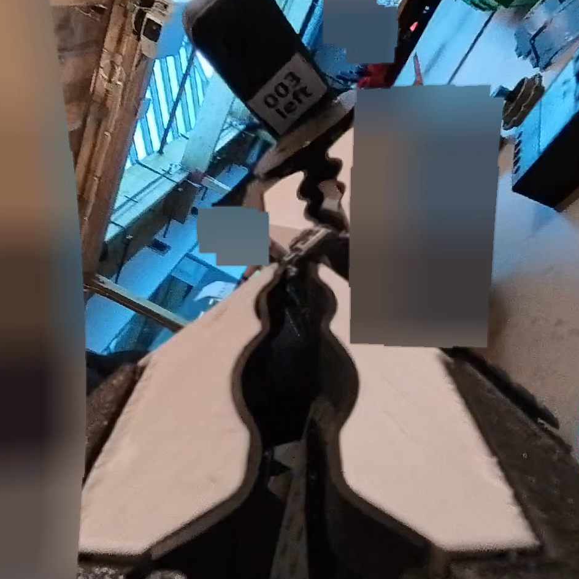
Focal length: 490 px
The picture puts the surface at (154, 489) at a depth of 0.070 meters.
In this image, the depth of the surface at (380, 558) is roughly 0.068 meters.
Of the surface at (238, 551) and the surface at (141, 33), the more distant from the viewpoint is the surface at (141, 33).
